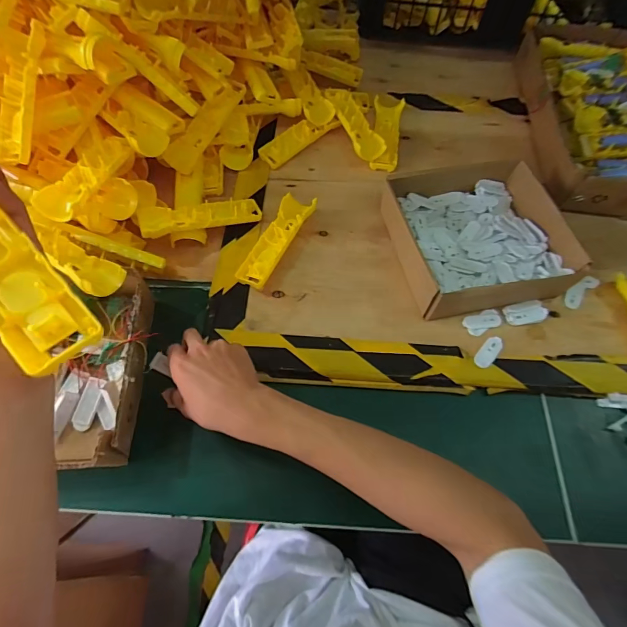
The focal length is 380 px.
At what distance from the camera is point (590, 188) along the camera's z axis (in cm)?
52.7

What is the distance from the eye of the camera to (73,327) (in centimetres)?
22.1

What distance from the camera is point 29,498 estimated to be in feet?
0.834

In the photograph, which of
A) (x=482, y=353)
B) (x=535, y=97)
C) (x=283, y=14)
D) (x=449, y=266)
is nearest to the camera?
(x=482, y=353)

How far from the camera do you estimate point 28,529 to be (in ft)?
0.844

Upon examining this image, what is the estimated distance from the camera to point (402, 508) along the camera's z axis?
346mm

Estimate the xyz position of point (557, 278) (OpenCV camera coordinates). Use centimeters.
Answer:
(30.0, -4.3, 47.2)

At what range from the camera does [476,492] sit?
0.342 metres

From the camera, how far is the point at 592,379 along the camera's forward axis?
475 millimetres

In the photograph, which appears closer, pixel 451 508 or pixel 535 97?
pixel 451 508

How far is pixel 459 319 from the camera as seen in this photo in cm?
49.5

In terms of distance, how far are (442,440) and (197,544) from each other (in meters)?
0.866

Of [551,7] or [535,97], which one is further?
[551,7]

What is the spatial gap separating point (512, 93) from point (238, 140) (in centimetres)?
52.5

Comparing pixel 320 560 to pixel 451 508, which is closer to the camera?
pixel 451 508

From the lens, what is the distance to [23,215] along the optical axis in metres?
0.250

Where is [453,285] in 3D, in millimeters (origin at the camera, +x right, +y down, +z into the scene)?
(180, -36, 495)

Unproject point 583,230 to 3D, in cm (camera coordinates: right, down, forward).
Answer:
(41.9, -12.8, 59.8)

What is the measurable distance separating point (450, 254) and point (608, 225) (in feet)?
0.932

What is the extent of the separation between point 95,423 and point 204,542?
2.539 ft

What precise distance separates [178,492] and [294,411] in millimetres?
169

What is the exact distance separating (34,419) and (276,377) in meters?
0.256

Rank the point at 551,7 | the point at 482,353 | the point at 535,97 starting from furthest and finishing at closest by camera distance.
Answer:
1. the point at 551,7
2. the point at 535,97
3. the point at 482,353
